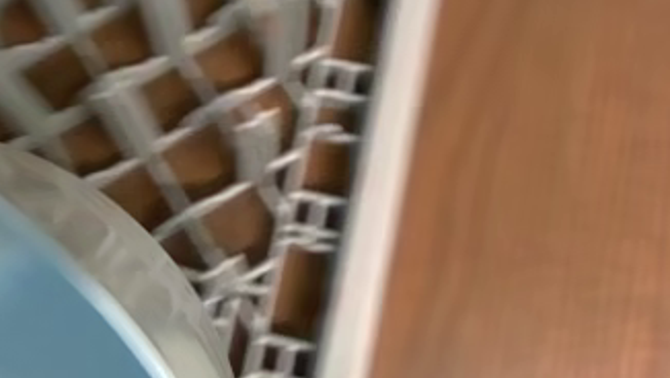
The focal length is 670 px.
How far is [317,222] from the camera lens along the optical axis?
307mm

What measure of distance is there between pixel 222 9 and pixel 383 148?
0.357 feet

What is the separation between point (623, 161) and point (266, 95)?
0.177 metres

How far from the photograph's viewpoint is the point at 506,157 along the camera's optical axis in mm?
339

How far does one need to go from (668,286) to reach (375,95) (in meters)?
0.164

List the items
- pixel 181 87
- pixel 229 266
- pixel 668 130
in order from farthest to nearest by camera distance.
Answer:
pixel 668 130 > pixel 181 87 > pixel 229 266

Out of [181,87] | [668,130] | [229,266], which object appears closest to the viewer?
[229,266]

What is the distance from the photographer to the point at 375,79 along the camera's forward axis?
0.317 m

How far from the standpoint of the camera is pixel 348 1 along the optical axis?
337 mm

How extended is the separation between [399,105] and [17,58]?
0.181m

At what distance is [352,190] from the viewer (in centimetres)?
30.4

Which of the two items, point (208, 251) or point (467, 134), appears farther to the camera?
point (467, 134)

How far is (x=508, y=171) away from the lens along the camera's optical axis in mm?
337

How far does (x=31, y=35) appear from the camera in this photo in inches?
12.43

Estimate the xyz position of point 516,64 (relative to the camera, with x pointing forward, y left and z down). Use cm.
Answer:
(35.1, -9.0, -6.2)

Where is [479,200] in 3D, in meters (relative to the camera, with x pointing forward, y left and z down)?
(0.332, -0.068, 0.006)

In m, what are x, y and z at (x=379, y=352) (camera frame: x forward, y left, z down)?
(0.309, -0.019, 0.075)

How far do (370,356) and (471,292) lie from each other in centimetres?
5.6

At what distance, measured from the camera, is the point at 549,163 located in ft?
1.118

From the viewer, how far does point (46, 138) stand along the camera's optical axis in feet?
0.986

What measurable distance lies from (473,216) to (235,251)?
0.115 m

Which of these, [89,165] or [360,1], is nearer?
[89,165]

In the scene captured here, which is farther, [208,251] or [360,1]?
[360,1]
